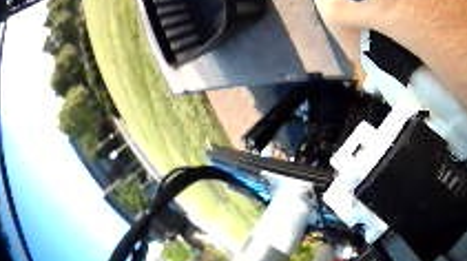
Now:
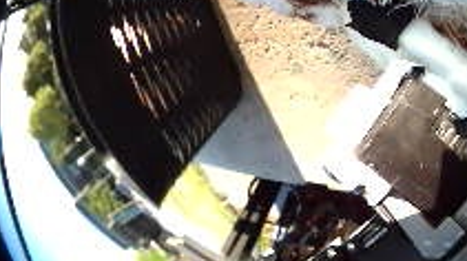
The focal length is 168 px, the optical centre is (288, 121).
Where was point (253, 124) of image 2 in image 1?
[272, 30]
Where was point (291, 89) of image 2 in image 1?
[289, 1]
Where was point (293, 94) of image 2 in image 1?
[291, 3]
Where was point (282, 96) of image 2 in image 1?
[286, 6]
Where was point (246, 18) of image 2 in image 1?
out of view
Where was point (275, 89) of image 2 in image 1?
[282, 4]
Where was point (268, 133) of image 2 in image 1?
[281, 34]
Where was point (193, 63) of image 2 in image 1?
out of view
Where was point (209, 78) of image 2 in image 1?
out of view
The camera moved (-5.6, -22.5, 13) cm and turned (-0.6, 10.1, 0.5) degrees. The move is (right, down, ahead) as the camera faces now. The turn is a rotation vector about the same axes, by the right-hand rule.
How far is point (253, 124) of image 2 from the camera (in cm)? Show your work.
Same point in image 1: (272, 30)
Lens distortion: too large to triangulate
Depth by eye ≈ 22.3 cm
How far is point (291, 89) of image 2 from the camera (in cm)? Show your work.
Same point in image 1: (289, 1)
Lens distortion: too large to triangulate
Depth by eye ≈ 17.3 cm
